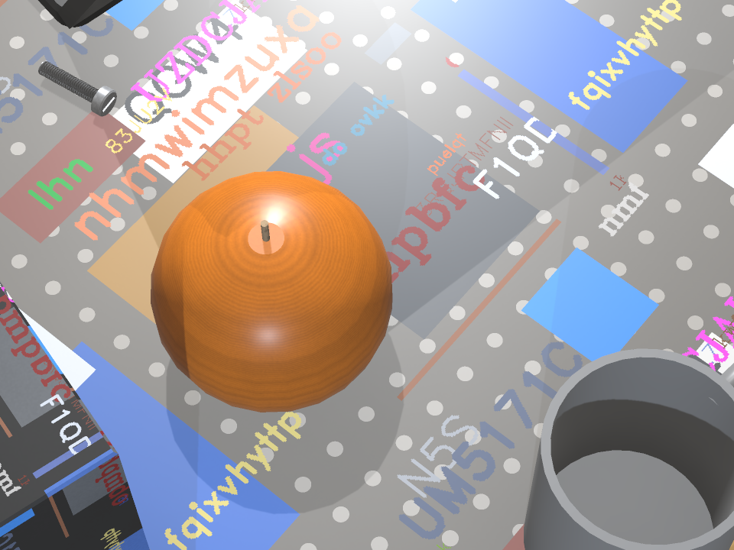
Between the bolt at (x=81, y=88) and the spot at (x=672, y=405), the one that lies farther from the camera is the bolt at (x=81, y=88).
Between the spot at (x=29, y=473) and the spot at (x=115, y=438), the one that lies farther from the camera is the spot at (x=115, y=438).
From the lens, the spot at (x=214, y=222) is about sixty-four centimetres away.
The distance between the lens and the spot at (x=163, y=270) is sixty-five centimetres.
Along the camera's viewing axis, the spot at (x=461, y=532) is sixty-seven centimetres out.
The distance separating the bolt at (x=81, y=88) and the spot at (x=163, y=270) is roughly thirteen centimetres.
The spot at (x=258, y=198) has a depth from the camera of sixty-four centimetres.
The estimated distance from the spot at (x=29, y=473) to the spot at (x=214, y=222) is nineteen centimetres.
